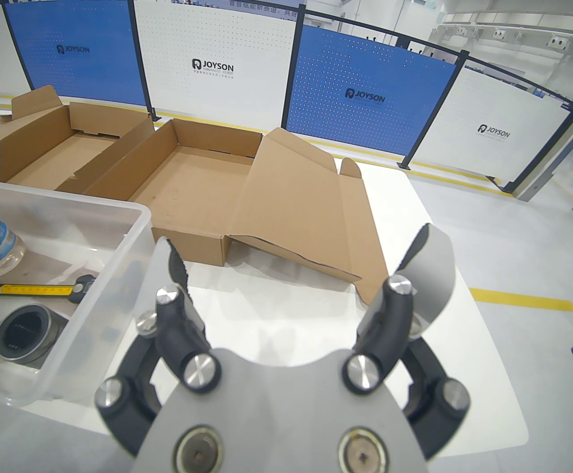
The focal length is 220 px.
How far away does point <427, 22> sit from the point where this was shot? 2.21 metres
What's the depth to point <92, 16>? 1.72 metres
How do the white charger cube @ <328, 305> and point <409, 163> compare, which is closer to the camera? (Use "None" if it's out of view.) None
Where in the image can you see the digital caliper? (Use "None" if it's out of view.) None
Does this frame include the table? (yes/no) yes
